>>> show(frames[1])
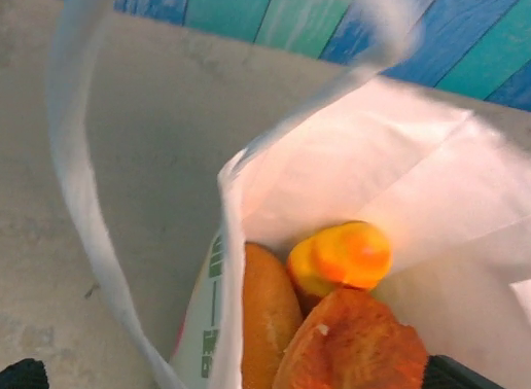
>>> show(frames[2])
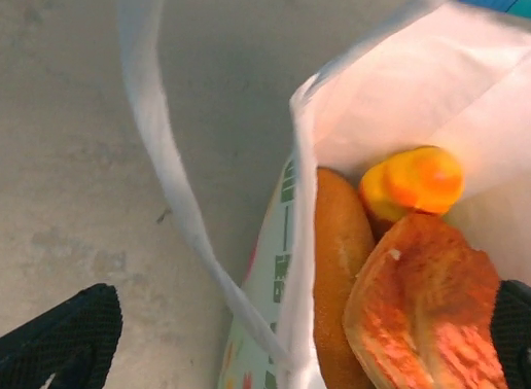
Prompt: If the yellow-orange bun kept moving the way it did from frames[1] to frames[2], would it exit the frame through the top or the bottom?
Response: The top.

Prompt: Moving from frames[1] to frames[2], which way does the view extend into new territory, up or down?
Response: Down.

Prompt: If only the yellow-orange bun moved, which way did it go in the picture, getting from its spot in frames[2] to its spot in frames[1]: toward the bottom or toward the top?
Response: Toward the bottom.

